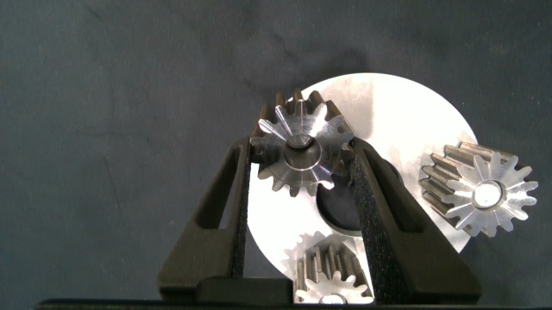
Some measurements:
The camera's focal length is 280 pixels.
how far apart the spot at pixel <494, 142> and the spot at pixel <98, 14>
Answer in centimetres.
22.9
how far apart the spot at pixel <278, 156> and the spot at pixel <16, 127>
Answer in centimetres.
17.0
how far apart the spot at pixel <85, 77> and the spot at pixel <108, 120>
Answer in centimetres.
2.7
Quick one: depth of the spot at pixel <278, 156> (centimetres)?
11.6
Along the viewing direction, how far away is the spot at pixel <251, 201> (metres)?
0.165
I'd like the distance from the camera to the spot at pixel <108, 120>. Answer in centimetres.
16.5
